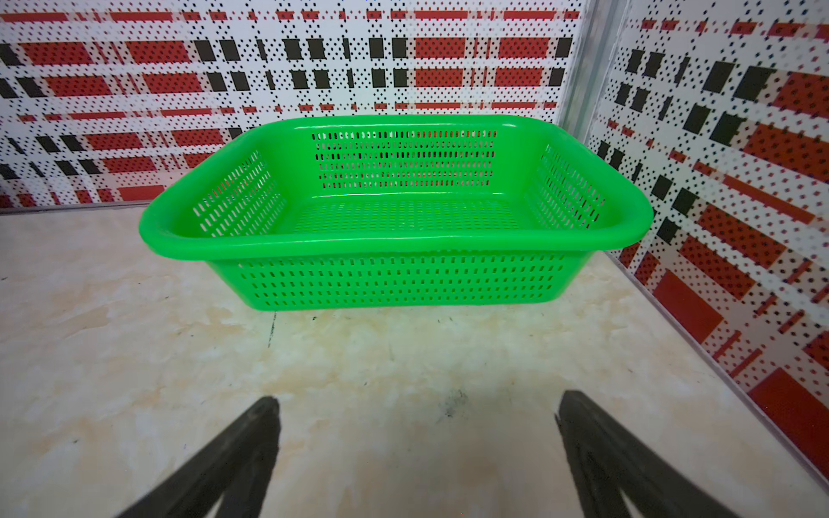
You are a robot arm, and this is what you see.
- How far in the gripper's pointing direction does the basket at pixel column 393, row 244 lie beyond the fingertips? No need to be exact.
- 11 cm
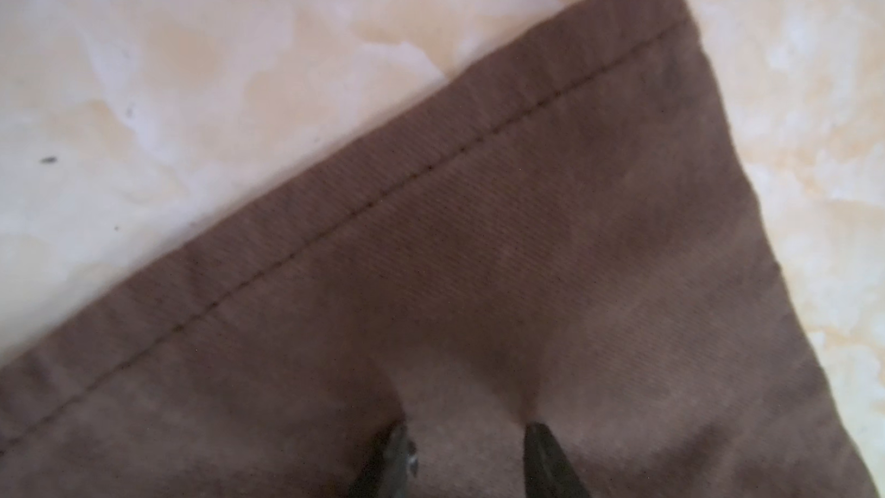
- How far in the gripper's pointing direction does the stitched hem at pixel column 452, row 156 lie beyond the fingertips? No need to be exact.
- 2 cm
